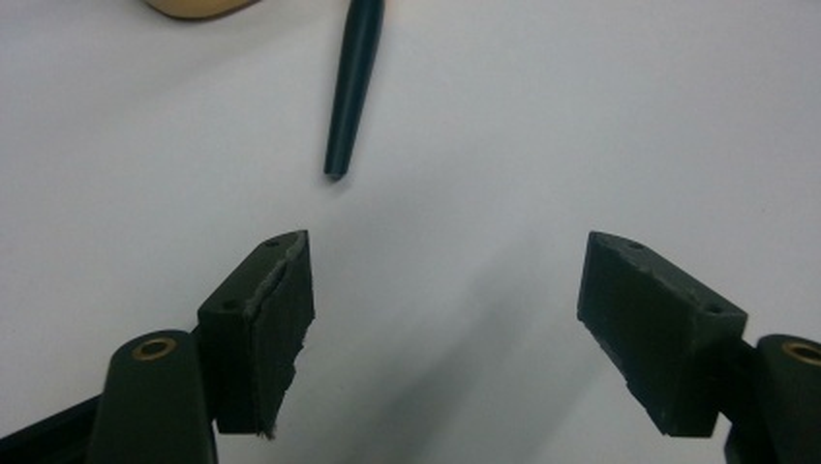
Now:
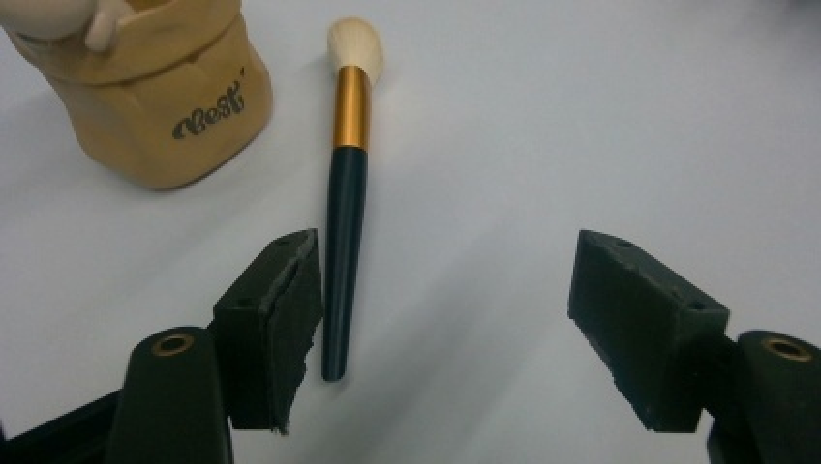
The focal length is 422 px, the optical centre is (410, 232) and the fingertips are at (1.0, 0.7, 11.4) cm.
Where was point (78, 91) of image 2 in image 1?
out of view
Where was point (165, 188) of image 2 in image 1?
[187, 15]
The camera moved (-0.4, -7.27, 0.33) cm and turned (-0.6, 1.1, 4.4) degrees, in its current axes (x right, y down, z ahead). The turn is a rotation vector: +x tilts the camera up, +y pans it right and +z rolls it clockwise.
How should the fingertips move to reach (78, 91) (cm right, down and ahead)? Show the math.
Match in image 1: out of view, so can't triangulate
Depth by eye ≈ 14.2 cm
Right of the camera = (x - centre x) × depth / focal length = (78 - 410) × 14.2 / 422 = -11.2 cm
Down from the camera = (y - centre y) × depth / focal length = (91 - 232) × 14.2 / 422 = -4.7 cm
From the fingertips = (right, down, depth) - fingertips = (-11.2, -4.7, 14.2) - (1.0, 0.7, 11.4) = (-12.2, -5.4, 2.8) cm
Between the fingers? no
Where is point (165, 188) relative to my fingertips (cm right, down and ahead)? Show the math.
Match in image 1: (187, 15)
Lens distortion: small
Without the rotation = (187, 15) rotated by (0.6, -1.1, -4.4) degrees = (159, 25)
Parallax in y = 25 - 188 = -163 px
Pixels from centre = 25 - 232 = -207 px
Depth = (focal length × move down - pixels from centre × move ahead) / parallax = (422 × (-7.27) - (-207) × 0.33) / (-163) = (-3067.94 - (-68.31)) / (-163) = -2999.63 / (-163) = 18.4 cm
Right of the camera = (x - centre x) × depth / focal length = (165 - 410) × 18.4 / 422 = -10.7 cm
Down from the camera = (y - centre y) × depth / focal length = (188 - 232) × 18.4 / 422 = -1.9 cm
From the fingertips = (right, down, depth) - fingertips = (-10.7, -1.9, 18.4) - (1.0, 0.7, 11.4) = (-11.7, -2.6, 7.0) cm
Between the fingers? no
